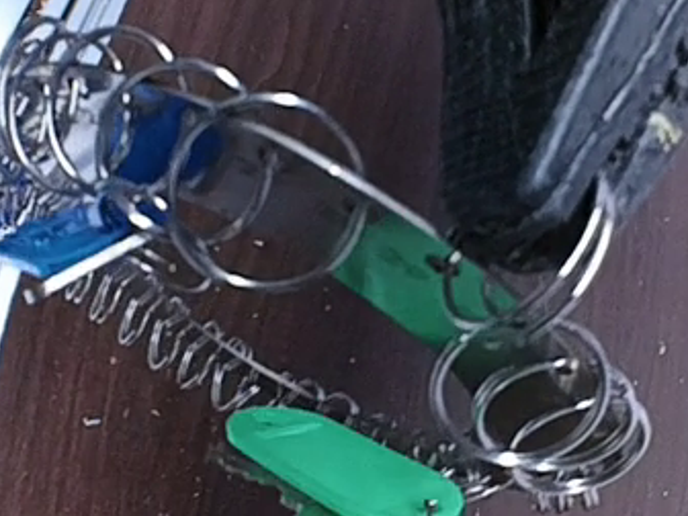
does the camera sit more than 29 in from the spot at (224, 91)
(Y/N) N.
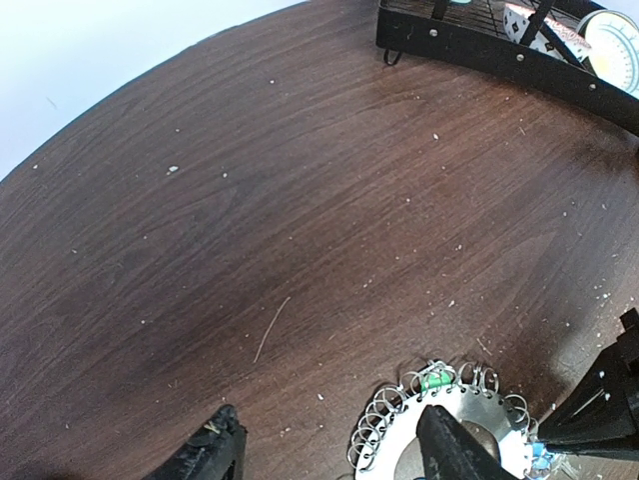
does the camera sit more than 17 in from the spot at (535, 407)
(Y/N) N.
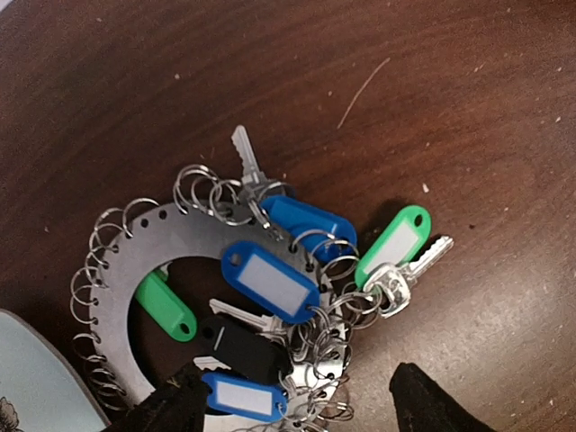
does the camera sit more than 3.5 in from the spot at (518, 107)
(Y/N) Y.
